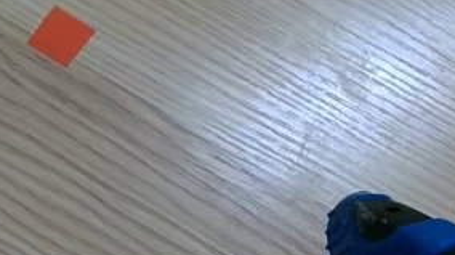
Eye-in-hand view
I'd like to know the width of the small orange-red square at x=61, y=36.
approx. 2.0 centimeters
